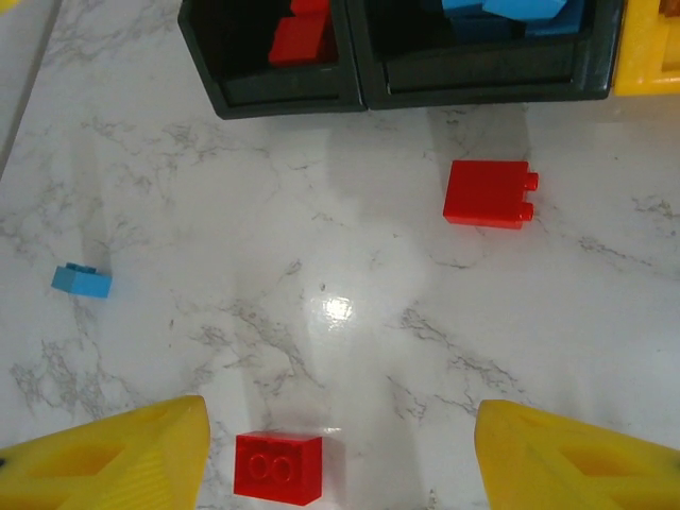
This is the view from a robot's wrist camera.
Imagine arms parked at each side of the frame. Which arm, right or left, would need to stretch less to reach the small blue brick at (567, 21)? right
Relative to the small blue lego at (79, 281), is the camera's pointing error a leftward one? no
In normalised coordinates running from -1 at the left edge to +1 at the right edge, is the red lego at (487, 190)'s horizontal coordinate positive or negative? positive
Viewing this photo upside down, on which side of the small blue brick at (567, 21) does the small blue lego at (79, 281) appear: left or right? right
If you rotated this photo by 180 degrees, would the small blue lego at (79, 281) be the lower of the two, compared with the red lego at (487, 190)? no
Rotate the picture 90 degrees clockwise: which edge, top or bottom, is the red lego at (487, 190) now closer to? bottom
